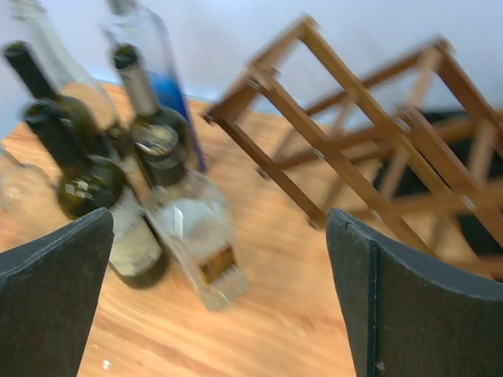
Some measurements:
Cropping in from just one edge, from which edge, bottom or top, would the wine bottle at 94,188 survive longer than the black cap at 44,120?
Top
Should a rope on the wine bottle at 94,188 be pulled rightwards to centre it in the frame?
Yes
